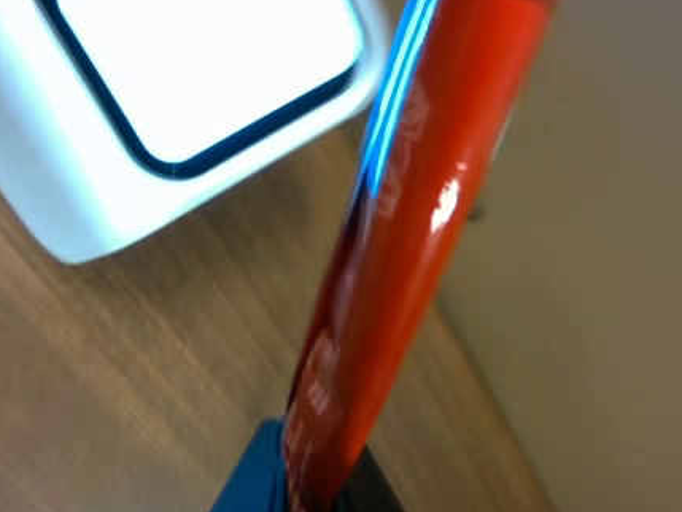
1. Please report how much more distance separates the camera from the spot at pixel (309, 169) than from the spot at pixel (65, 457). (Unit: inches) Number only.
3
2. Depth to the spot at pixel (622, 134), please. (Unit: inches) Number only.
8
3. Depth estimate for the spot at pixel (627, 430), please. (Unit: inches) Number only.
12
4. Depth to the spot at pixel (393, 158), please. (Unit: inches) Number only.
2
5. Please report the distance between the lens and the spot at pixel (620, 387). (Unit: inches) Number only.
11
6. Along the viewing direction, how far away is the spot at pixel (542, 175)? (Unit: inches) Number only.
9
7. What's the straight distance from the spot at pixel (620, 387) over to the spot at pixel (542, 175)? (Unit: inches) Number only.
5
